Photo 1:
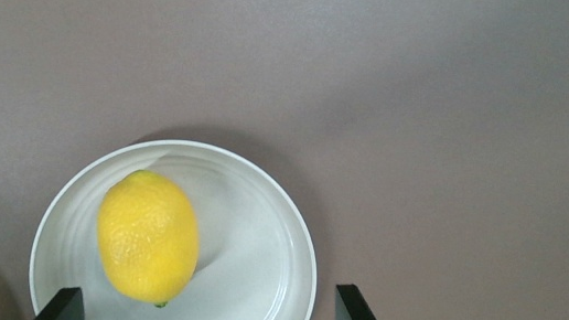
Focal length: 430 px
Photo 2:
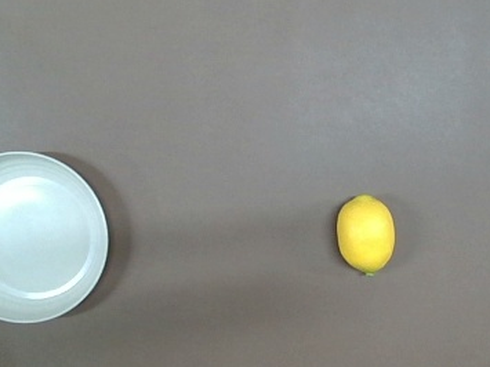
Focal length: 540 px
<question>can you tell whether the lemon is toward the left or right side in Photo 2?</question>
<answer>Right.</answer>
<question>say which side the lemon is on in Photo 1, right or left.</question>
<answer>Left.</answer>
